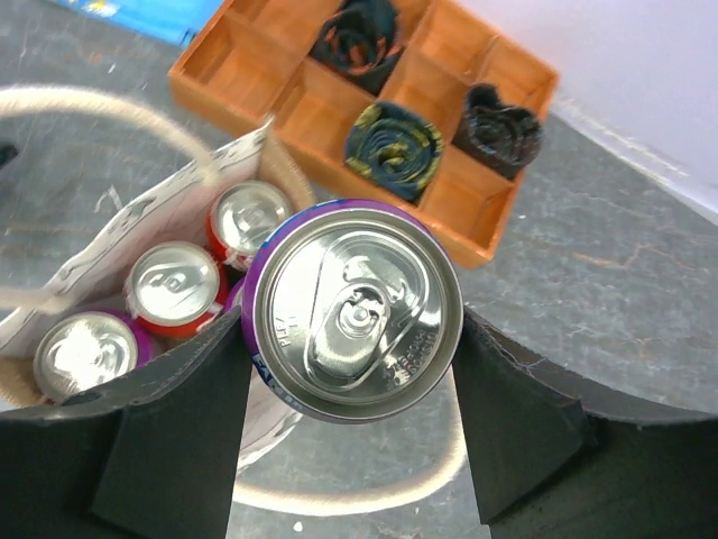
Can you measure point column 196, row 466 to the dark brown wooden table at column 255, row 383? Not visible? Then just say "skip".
skip
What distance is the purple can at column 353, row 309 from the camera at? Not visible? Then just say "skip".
Around 5 inches.
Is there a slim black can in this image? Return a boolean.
False
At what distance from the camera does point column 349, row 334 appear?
Around 5 inches.
